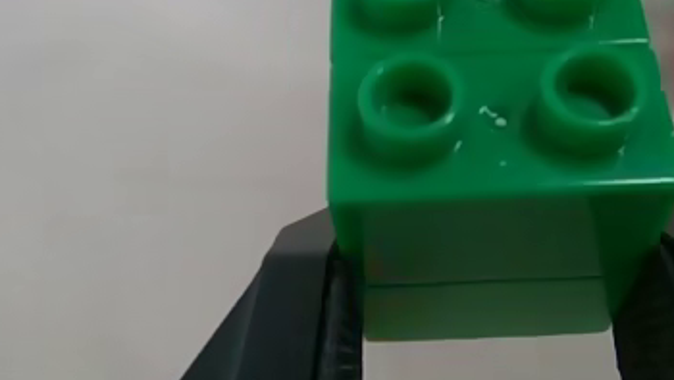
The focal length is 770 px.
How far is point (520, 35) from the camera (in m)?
0.082
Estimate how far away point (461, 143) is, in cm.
7.6
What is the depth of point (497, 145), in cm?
7.5
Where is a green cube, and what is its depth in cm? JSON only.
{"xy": [505, 162], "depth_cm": 7.4}
